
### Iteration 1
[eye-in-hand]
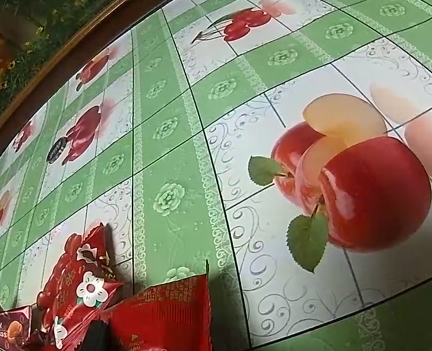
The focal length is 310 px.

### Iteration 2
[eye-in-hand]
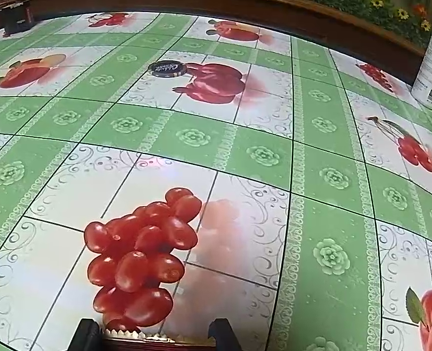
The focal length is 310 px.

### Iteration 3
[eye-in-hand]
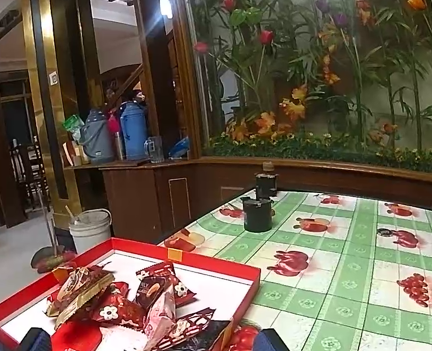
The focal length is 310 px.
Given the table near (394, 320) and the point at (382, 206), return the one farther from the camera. the point at (382, 206)
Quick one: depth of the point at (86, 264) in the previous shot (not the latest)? ~0.132 metres
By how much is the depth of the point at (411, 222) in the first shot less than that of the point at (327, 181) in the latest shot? 1.332 metres
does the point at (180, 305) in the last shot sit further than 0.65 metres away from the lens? no
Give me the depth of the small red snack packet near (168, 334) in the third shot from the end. ~0.092 metres
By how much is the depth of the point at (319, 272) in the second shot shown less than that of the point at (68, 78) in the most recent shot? 1.936 metres
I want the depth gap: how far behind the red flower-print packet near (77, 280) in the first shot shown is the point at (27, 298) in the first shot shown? ~0.059 metres
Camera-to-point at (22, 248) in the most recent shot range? ~2.459 metres
